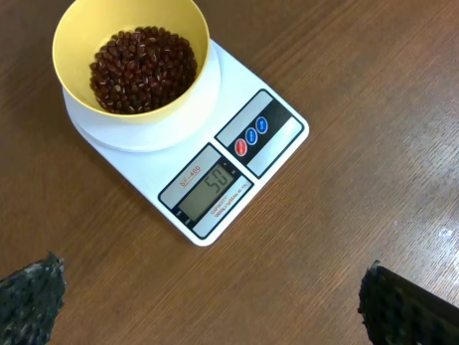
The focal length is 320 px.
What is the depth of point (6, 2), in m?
0.35
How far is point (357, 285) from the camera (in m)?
0.28
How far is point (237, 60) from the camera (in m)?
0.34
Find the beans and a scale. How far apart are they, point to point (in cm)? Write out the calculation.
Beans: at (142, 69), depth ≈ 27.4 cm
Scale: at (271, 145), depth ≈ 29.7 cm
Offset in the image plane ≈ 13.0 cm
Depth offset = 29.7 - 27.4 = 2.3 cm
Total distance = sqrt(offset in the image plane^2 + depth offset^2) = sqrt(13.0^2 + 2.3^2) = 13.2 cm
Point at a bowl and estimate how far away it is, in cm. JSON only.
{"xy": [77, 27], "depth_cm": 26.1}
